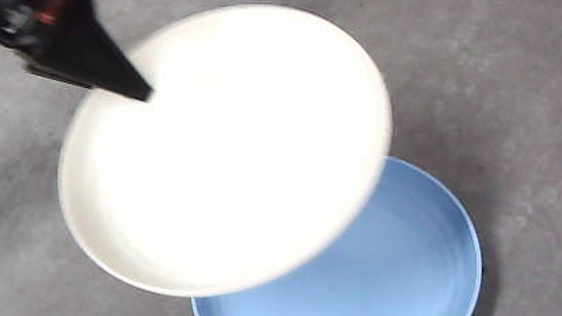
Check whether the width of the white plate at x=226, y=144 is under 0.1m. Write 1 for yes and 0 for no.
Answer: 0
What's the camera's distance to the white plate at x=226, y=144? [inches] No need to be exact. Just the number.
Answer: 15
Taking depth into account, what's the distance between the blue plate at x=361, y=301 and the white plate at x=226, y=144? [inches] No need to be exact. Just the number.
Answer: 6
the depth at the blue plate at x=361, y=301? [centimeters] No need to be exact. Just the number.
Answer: 43
